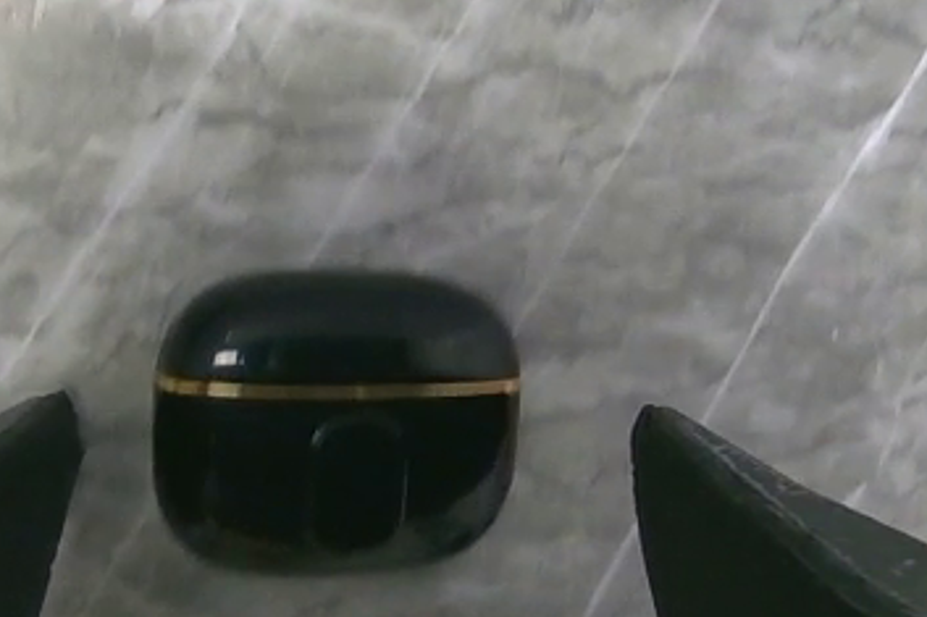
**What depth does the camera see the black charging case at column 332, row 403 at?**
14.4 centimeters

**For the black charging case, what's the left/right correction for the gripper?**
0.2 centimeters left

